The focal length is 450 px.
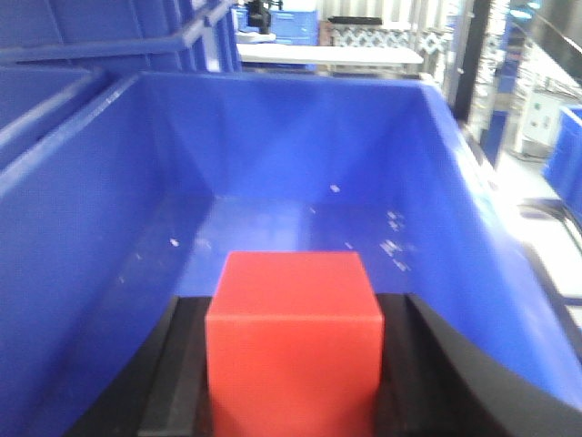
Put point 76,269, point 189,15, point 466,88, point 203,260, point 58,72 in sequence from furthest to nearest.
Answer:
point 466,88, point 189,15, point 58,72, point 203,260, point 76,269

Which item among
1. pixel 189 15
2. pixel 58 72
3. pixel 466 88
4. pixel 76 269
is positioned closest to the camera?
pixel 76 269

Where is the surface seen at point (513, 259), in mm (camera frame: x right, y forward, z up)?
(128, 262, -32)

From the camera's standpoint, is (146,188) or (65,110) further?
(146,188)

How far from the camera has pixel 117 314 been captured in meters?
0.432

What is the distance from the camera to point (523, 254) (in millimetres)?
265

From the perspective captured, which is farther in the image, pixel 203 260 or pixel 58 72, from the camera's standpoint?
pixel 58 72

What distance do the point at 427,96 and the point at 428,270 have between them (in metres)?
0.187

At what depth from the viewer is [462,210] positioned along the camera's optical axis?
327 mm

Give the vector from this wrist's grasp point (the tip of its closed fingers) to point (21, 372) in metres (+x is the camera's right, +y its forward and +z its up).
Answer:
(-0.197, 0.213, -0.094)

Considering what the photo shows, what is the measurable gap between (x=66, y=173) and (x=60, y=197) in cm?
2.1

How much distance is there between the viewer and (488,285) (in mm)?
270

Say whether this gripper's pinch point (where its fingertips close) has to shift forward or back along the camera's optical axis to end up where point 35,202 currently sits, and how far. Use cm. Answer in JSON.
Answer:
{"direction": "forward", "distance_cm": 22.2}

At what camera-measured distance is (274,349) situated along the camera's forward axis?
0.081 metres

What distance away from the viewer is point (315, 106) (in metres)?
0.529

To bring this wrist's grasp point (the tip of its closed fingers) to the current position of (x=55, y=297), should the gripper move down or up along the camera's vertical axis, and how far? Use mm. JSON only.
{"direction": "down", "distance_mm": 47}

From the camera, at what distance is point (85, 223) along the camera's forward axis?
1.348 feet

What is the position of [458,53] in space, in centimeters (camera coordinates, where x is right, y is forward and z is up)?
(29.8, 80.7, 26.6)

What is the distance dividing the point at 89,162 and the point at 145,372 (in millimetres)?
377

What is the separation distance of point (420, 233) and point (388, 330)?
1.241 feet

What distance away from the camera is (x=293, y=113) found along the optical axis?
535 mm

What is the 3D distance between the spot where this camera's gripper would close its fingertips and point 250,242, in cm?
40.6

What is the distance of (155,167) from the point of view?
56.1 centimetres

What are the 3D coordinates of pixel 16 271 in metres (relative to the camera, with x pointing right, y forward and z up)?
(-0.195, 0.325, -0.049)

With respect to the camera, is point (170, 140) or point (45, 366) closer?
point (45, 366)

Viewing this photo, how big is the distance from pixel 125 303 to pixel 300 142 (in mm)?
268

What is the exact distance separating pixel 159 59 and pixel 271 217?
0.758 feet
